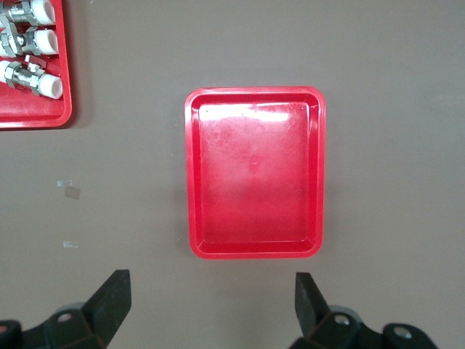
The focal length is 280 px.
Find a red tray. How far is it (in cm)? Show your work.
Pixel: (256, 138)
Edges: (254, 87), (257, 257)
Span in pixels = √((257 - 254)² + (257 - 87)²) = 170 px
True span ≈ 32.9 cm
Depth = focal length · true span / span in pixels = 280 · 32.9 / 170 = 54.2 cm
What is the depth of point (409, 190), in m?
0.57
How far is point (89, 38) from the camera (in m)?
0.54
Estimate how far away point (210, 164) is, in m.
0.57
